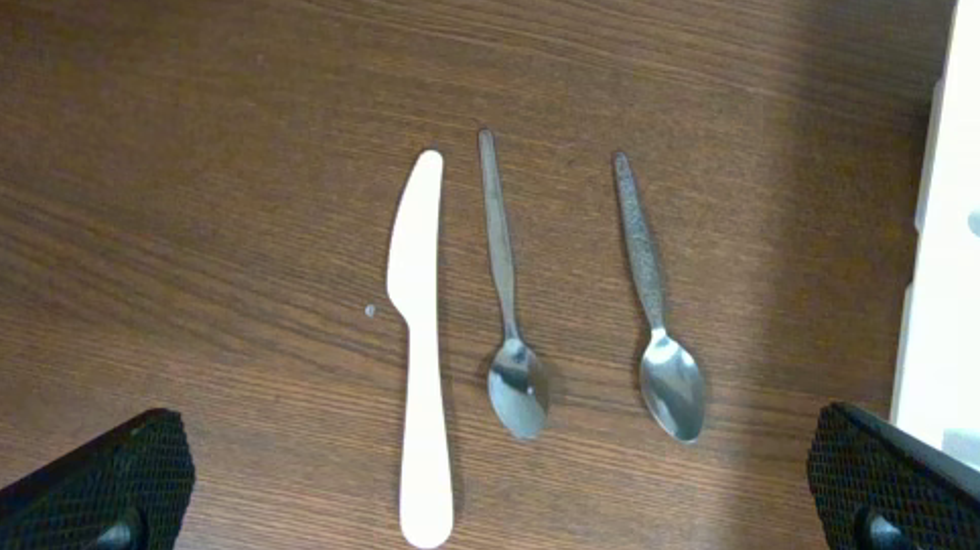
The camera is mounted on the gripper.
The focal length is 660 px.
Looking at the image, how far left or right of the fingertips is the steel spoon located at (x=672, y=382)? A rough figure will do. Right: 76 millimetres.
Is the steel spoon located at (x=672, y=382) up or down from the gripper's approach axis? Down.
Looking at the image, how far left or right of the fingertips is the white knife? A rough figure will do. Left: 43 millimetres.
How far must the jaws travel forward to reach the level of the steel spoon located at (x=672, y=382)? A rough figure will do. 163 millimetres.
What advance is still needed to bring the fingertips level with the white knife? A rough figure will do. 191 millimetres.
